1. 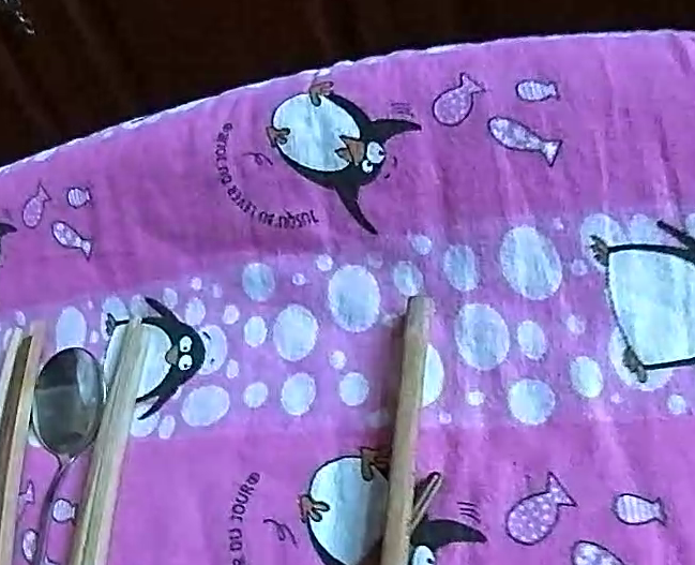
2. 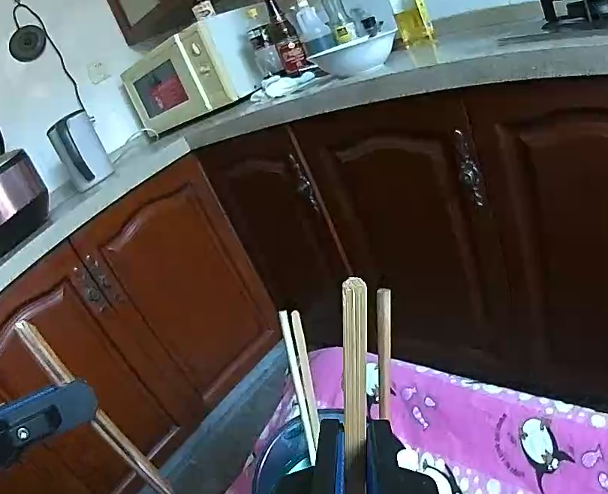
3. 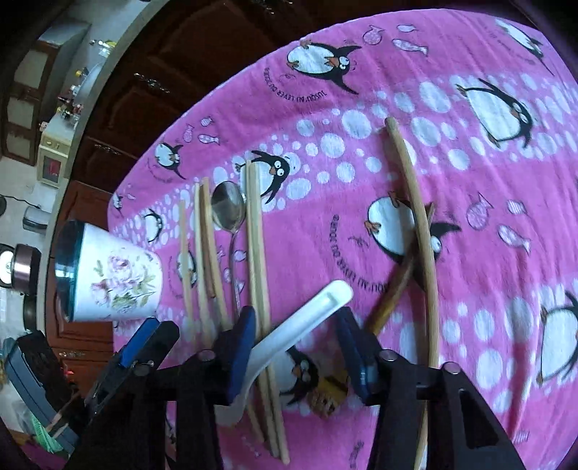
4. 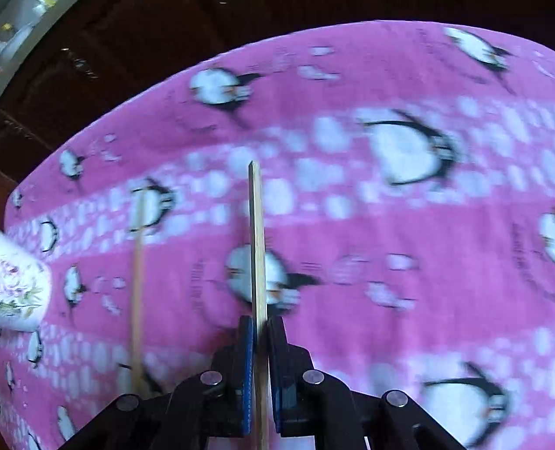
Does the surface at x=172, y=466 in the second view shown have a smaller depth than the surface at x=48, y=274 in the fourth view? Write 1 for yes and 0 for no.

0

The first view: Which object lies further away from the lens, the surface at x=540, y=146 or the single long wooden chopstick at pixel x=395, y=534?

The surface at x=540, y=146.

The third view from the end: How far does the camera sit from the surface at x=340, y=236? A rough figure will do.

107 cm.

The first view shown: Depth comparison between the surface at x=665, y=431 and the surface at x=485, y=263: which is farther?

The surface at x=485, y=263.

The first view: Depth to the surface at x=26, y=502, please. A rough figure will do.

22 cm.

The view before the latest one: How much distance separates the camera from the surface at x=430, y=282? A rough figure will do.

9 cm.

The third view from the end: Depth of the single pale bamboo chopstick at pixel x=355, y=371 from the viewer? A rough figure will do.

11 cm.

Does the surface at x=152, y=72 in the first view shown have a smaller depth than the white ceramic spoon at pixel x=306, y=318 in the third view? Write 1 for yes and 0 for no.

0

